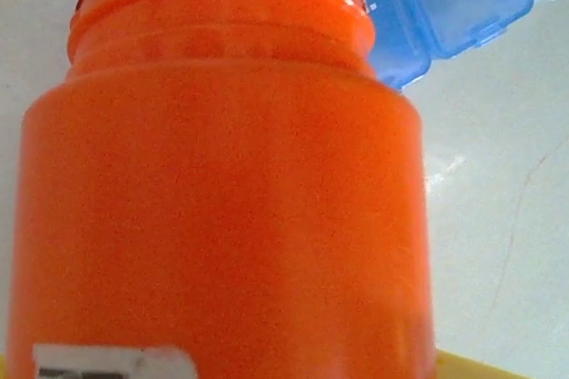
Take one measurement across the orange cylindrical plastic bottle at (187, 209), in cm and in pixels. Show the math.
Real size ≈ 5.0 cm
Endpoints: (17, 209), (424, 209)
Apparent size = 424 - 17 = 407 px
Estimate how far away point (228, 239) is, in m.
0.051
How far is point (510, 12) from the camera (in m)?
0.107
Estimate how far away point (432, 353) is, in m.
0.061
